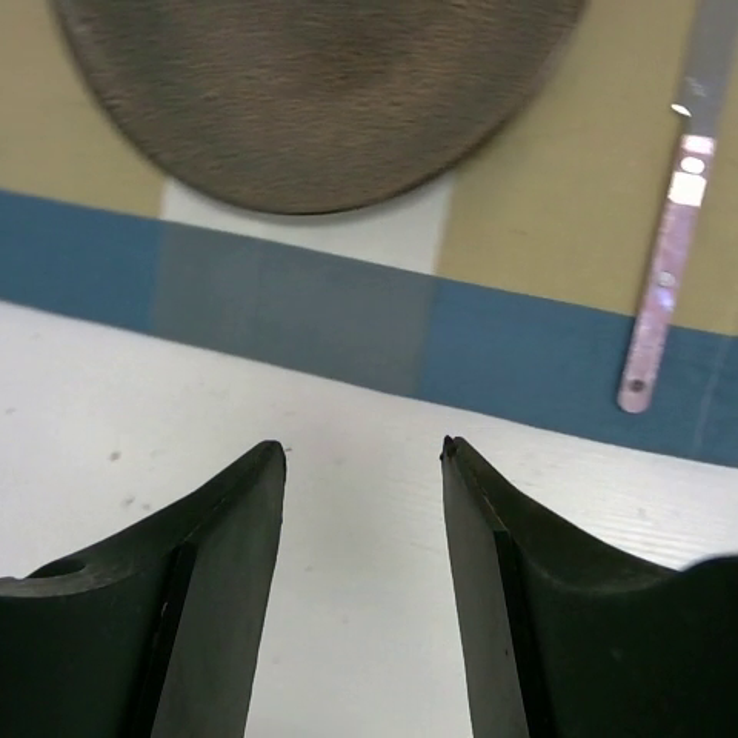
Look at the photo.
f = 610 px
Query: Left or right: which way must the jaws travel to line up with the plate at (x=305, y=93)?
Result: left
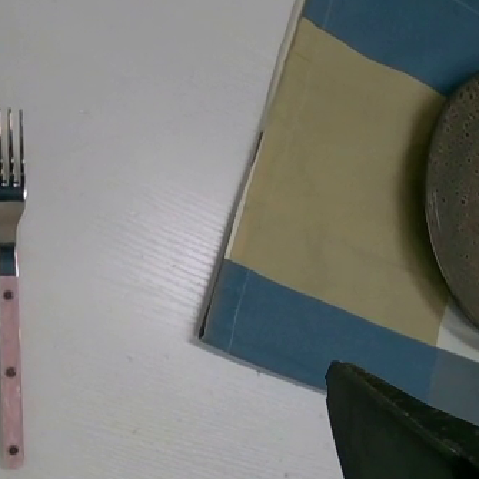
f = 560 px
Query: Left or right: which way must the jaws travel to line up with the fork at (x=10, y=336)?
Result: left
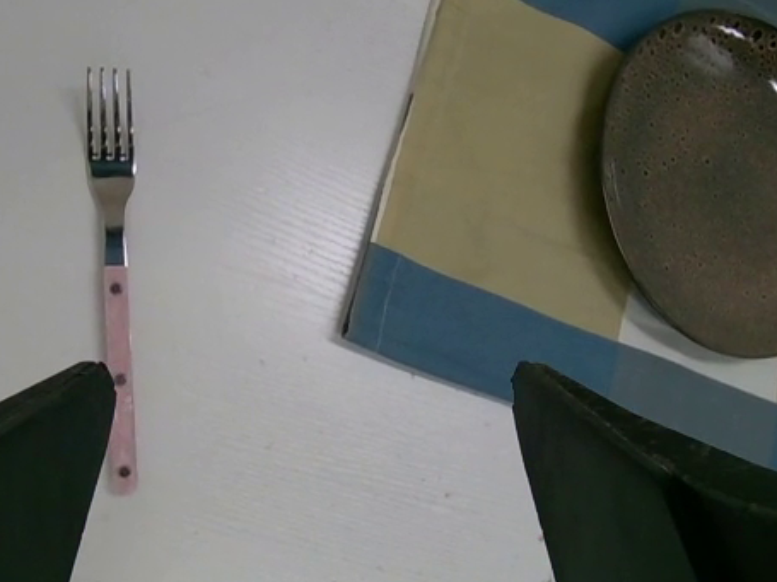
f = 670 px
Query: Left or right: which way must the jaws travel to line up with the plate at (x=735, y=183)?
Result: right
